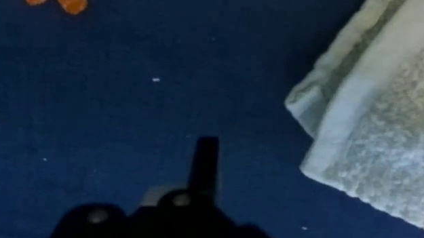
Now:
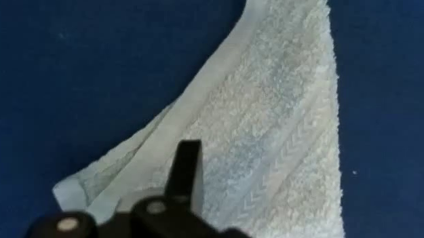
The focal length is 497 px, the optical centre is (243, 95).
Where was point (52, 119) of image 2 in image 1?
out of view
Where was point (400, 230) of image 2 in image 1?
out of view
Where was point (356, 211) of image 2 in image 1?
out of view
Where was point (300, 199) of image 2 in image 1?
out of view
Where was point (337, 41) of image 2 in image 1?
out of view
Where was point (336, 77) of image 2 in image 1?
out of view
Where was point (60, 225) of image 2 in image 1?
on the gripper
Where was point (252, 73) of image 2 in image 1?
out of view
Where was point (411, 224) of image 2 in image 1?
out of view
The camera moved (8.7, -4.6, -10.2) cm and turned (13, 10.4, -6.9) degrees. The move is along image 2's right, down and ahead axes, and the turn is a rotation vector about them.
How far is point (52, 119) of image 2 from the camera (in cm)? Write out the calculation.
Match in image 1: out of view, so can't triangulate
Depth: about 28.4 cm
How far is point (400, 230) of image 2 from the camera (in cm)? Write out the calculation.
Match in image 1: out of view, so can't triangulate
Depth: about 29.6 cm
